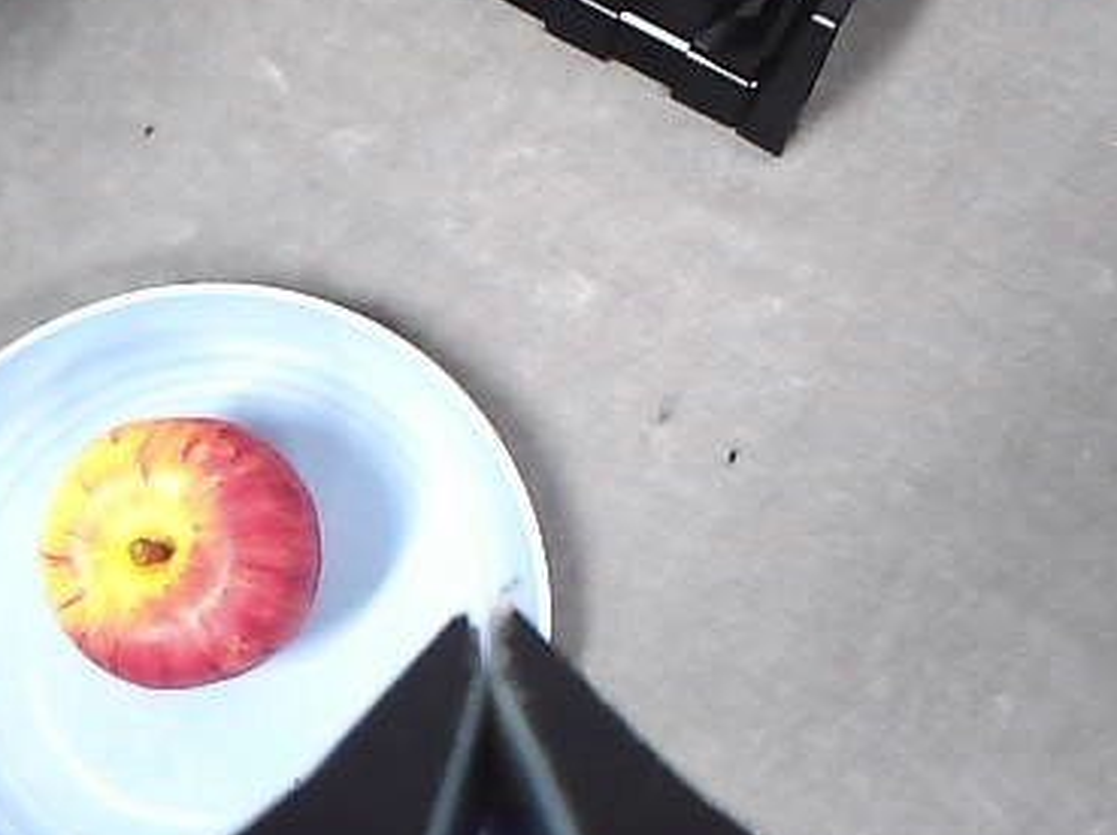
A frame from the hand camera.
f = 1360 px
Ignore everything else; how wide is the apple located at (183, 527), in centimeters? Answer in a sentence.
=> The apple located at (183, 527) measures 7.3 centimeters across.
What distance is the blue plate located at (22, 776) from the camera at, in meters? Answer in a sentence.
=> From the viewpoint of this photo, the blue plate located at (22, 776) is 0.391 meters away.
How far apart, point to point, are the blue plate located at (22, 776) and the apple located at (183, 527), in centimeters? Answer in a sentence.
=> The blue plate located at (22, 776) and the apple located at (183, 527) sit about 9.8 centimeters from each other.
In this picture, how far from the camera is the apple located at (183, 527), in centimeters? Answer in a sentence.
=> Seen from the camera, the apple located at (183, 527) lies at a depth of 35.6 centimeters.
